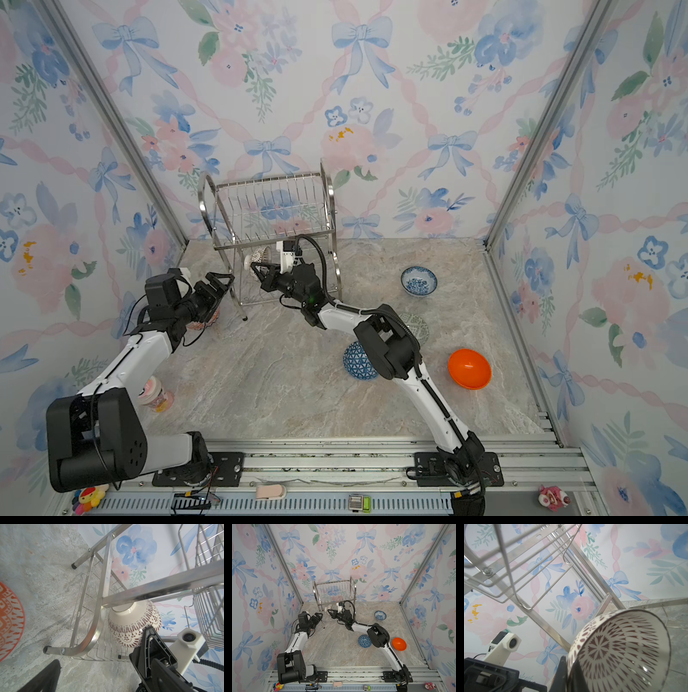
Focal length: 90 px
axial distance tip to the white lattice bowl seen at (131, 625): 2.8in
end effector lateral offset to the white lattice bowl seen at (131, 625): 1.8in right
